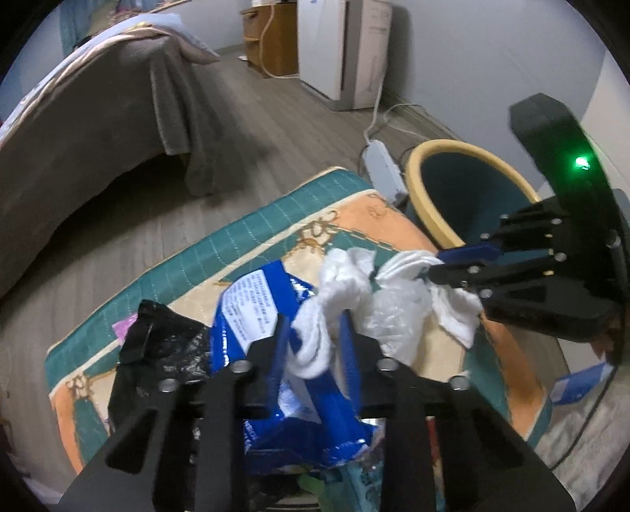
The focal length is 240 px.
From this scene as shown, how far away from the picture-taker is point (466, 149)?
0.302m

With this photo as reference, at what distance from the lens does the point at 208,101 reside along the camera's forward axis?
53.4 cm

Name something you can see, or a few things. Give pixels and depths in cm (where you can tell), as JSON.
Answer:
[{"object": "crumpled white tissue wad", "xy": [342, 283], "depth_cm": 14.2}, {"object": "white appliance", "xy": [339, 47]}, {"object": "grey blanket", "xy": [98, 130]}, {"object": "blue snack bag", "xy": [255, 307], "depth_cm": 14.6}, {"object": "black plastic bag", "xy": [158, 346], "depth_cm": 13.2}]

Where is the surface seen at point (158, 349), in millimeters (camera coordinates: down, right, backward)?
(61, -106, -131)

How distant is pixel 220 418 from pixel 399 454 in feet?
0.154

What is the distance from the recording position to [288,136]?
0.746 m

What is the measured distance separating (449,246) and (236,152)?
708mm

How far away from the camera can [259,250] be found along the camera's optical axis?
0.223 metres

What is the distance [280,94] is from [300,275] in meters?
1.115

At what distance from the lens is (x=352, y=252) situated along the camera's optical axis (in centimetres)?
19.8

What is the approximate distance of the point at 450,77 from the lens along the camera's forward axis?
555 millimetres

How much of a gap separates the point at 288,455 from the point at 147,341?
11.6cm

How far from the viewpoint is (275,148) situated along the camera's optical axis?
70.6 centimetres

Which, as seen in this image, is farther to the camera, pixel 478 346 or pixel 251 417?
pixel 478 346

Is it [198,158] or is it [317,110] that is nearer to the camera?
[198,158]

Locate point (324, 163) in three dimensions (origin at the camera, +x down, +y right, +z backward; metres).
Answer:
(-0.278, 0.028, -0.664)

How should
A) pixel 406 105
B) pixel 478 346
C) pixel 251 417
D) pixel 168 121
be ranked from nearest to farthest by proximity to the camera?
pixel 251 417 → pixel 478 346 → pixel 168 121 → pixel 406 105

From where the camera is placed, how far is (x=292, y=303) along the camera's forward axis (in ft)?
0.499
